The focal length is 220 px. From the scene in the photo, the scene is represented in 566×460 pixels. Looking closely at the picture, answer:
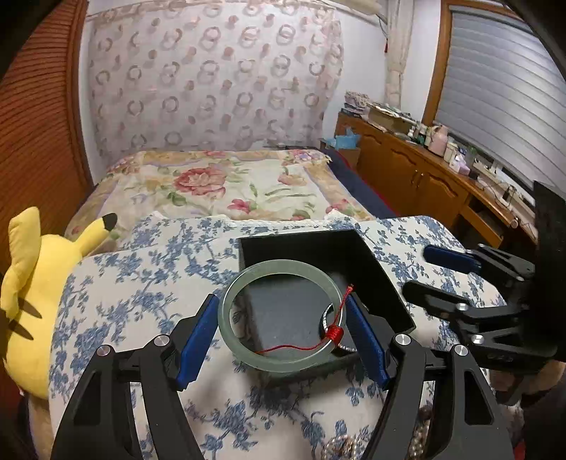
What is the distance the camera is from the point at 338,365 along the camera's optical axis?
14.3cm

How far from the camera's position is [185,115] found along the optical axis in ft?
4.889

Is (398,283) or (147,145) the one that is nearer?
(398,283)

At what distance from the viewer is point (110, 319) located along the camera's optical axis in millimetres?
166

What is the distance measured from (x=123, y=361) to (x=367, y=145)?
6.443ft

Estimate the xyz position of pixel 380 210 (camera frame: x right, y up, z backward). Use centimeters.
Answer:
(45.5, 14.5, -93.9)

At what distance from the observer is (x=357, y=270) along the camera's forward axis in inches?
9.00

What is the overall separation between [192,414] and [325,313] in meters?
0.158

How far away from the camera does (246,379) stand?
0.156 metres

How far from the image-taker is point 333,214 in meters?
0.819

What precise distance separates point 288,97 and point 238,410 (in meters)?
2.095

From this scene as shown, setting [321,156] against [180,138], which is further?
[180,138]

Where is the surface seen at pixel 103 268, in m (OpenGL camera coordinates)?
(-0.230, -0.035, -0.209)

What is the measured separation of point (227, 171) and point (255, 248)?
935mm

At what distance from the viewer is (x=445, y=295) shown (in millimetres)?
116

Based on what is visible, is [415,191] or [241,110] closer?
[415,191]

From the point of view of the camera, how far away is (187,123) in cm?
154.8

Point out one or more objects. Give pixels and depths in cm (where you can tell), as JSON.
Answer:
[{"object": "pale green jade bangle", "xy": [283, 366]}, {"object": "wooden cabinet", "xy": [425, 177], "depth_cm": 118.0}, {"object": "bed", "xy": [219, 188], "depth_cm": 90.4}, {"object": "blue-flowered cloth", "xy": [149, 283], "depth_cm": 21.0}, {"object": "yellow plush toy", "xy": [32, 294]}, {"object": "open black box", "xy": [379, 269], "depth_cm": 19.5}]
